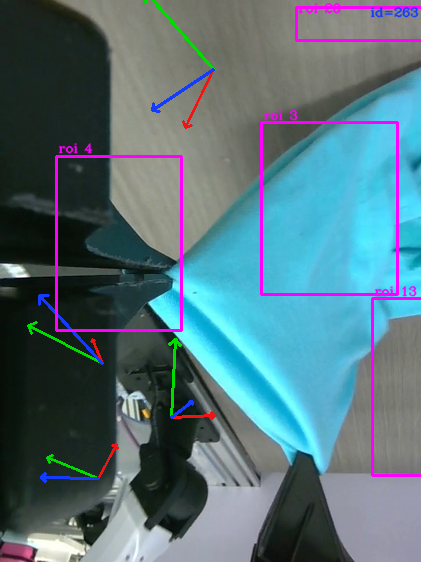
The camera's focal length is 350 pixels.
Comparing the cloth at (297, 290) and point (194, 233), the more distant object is point (194, 233).
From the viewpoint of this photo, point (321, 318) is 232 millimeters away.
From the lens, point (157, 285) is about 119 millimeters away.
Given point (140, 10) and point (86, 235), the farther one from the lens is point (140, 10).
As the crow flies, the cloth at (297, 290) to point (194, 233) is 135 millimeters.
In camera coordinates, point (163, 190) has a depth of 285 millimeters.
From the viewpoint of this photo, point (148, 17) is 209 millimeters away.
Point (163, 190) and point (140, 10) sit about 119 millimeters from each other.
